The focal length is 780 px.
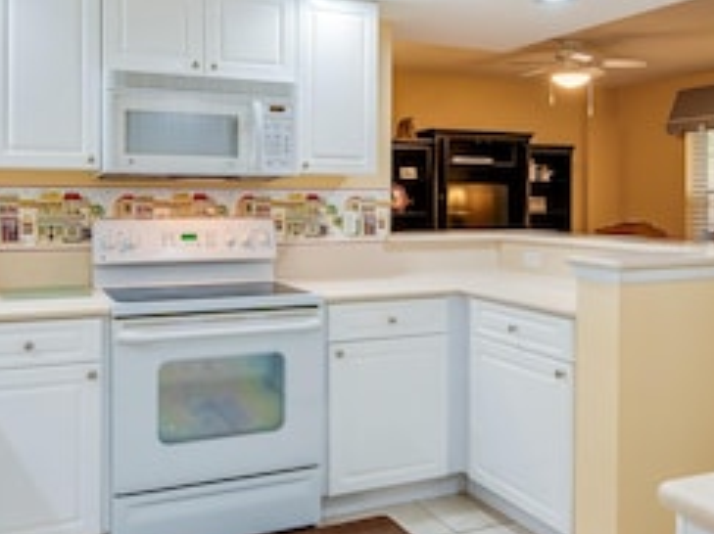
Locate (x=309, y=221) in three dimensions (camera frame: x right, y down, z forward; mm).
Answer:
(-216, -226, 3604)

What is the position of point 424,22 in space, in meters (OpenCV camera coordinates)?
(0.34, -1.24, 3.79)

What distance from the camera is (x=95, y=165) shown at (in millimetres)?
2945

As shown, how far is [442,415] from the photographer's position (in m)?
3.18

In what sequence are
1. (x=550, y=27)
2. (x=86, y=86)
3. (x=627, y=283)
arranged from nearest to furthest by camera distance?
(x=627, y=283) < (x=86, y=86) < (x=550, y=27)

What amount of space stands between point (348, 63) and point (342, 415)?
4.89 feet

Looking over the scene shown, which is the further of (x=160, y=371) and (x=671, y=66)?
(x=671, y=66)

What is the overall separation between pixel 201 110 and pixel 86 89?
429mm

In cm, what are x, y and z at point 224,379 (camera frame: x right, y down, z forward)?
(-48, 39, 287)

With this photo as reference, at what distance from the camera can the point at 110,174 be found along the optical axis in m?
3.05

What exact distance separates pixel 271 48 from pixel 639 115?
227 inches

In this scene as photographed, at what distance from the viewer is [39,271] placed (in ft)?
10.2

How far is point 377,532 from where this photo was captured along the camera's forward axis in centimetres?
299

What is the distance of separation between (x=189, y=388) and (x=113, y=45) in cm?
132

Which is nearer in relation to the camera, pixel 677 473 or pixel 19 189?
pixel 677 473

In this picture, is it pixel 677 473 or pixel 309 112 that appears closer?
pixel 677 473

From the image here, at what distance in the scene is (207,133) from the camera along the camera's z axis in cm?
304

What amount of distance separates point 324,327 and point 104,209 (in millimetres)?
1061

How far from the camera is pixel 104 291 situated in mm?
3070

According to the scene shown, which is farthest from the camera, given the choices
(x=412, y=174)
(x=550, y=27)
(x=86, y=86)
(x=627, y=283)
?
(x=412, y=174)

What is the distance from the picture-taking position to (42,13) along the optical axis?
281 centimetres

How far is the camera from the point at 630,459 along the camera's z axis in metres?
2.42

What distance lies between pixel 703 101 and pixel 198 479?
5923mm
